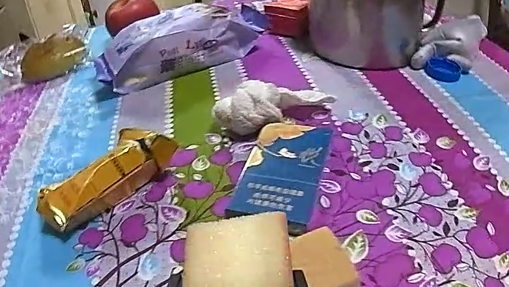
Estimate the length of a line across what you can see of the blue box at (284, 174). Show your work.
True size ≈ 5.5 cm
Opposite edges: (245, 164), (318, 183)
Size in pixels = √((318 - 245)² + (183 - 164)²) = 75 px
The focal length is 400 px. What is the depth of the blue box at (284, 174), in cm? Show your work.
Distance = focal length · true size / size in pixels = 400 · 5.5 / 75 = 29.3 cm
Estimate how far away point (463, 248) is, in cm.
22.9
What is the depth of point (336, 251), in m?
0.202
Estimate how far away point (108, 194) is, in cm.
27.6
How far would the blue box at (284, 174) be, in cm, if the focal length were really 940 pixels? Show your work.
Distance = focal length · true size / size in pixels = 940 · 5.5 / 75 = 68.9 cm
